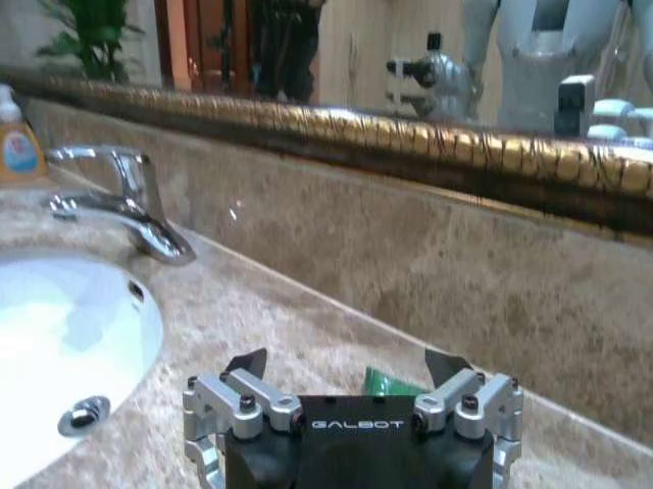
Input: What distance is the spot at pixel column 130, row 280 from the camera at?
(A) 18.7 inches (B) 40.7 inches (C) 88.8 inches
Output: (A) 18.7 inches
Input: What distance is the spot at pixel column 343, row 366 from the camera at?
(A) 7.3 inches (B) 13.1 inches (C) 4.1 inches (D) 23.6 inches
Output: (B) 13.1 inches
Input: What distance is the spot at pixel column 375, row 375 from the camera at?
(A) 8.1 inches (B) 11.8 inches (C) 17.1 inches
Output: (B) 11.8 inches
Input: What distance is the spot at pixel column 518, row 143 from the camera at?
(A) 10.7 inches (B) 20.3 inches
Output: (A) 10.7 inches
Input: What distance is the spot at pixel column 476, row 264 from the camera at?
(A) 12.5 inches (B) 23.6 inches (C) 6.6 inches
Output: (A) 12.5 inches
